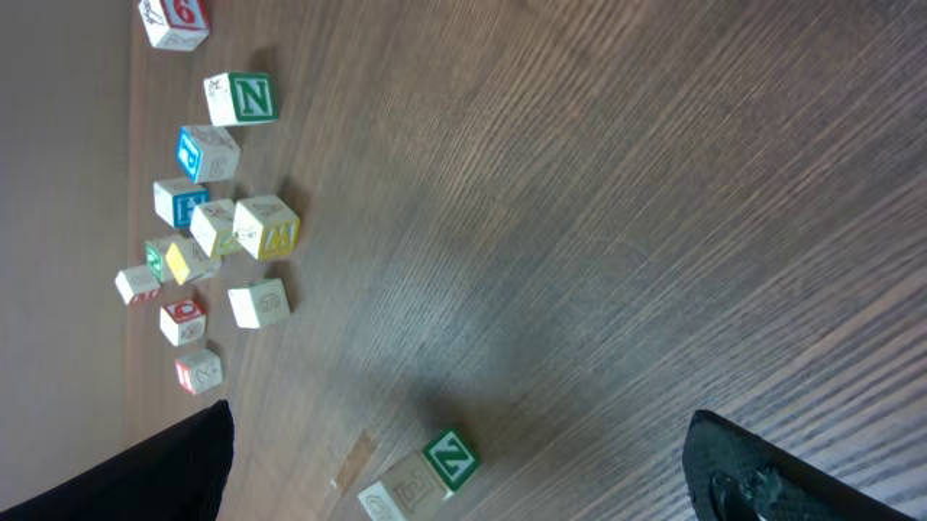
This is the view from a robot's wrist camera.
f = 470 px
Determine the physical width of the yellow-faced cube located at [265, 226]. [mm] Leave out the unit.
43
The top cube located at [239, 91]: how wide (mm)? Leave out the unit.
42
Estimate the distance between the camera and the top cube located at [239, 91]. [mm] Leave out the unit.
291
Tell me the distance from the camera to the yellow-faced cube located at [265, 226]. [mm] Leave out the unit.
304
